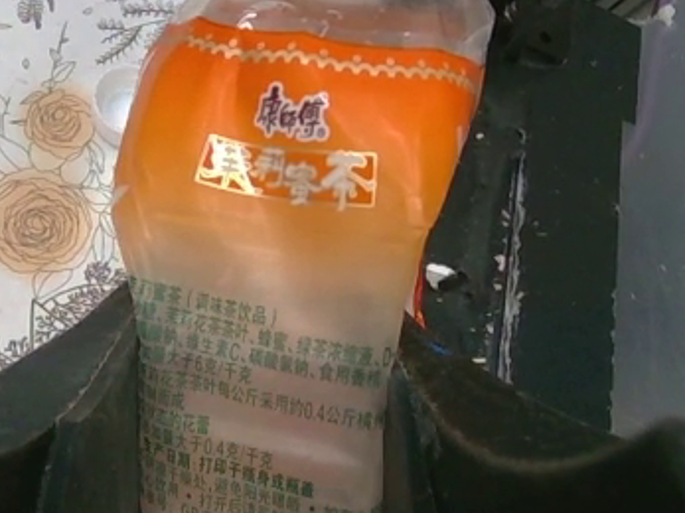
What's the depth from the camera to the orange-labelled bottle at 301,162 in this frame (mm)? 97 millimetres
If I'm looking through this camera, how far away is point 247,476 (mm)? 102 millimetres
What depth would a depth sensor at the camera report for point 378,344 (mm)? 99 millimetres
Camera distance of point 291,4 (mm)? 102 millimetres
